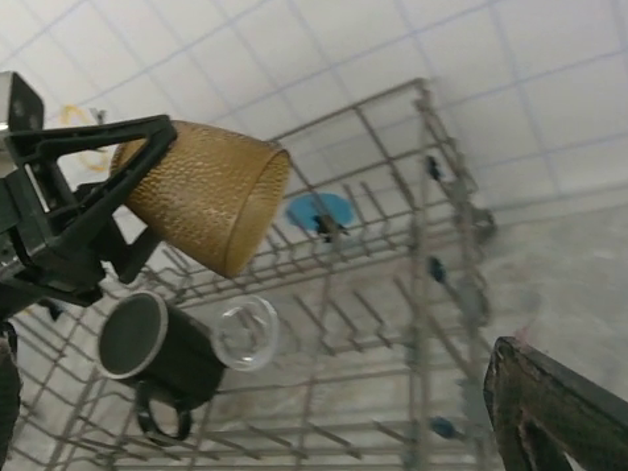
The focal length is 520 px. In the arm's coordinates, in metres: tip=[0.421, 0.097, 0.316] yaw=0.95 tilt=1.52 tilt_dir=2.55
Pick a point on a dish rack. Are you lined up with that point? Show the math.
Dish rack: pixel (374, 409)
Where the gripper would land if lowered vertically: below the picture
Offset right in the picture ≈ -0.081 m
Offset up in the picture ≈ 0.205 m
Picture right, in the arm's axes = (cos(yaw), sin(yaw)) = (cos(0.95), sin(0.95)) = (0.582, 0.813)
Picture up, in the arm's axes = (-sin(yaw), cos(yaw)) = (-0.813, 0.582)
Move = offset right × picture right + offset up × picture up = -0.081 × (0.582, 0.813) + 0.205 × (-0.813, 0.582) = (-0.214, 0.053) m
Goal = tip + move = (0.421, 0.097) + (-0.214, 0.053) = (0.207, 0.150) m
Length of the move = √((-0.214)² + 0.053²) = 0.220 m
Lined up (within 0.02 m)? 0.220 ≥ 0.02, so no
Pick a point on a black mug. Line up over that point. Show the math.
Black mug: pixel (153, 348)
Where the gripper would land if lowered vertically: below the picture
Offset right in the picture ≈ -0.208 m
Offset up in the picture ≈ 0.235 m
Picture right, in the arm's axes = (cos(yaw), sin(yaw)) = (cos(0.95), sin(0.95)) = (0.582, 0.813)
Picture up, in the arm's axes = (-sin(yaw), cos(yaw)) = (-0.813, 0.582)
Move = offset right × picture right + offset up × picture up = -0.208 × (0.582, 0.813) + 0.235 × (-0.813, 0.582) = (-0.312, -0.032) m
Goal = tip + move = (0.421, 0.097) + (-0.312, -0.032) = (0.109, 0.065) m
Length of the move = √((-0.312)² + (-0.032)²) = 0.314 m
Already lined up (within 0.02 m)? 0.314 ≥ 0.02, so no
